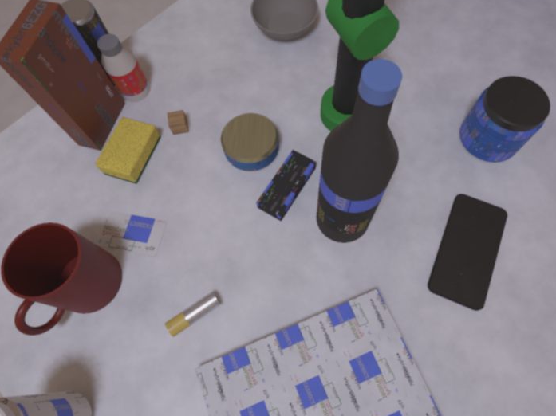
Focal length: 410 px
* **the can near 250,142 z-depth:** 59.0 centimeters
* **Distance (the can near 250,142, the book near 322,382):** 33.3 centimeters
* **dist the battery near 192,314 to the cube near 178,122:** 28.6 centimeters
* **Distance (pixel 14,263, pixel 472,250):** 56.4 centimeters
* **lens-to-book near 322,382 distance:** 47.9 centimeters
* **the cube near 178,122 z-depth:** 62.0 centimeters
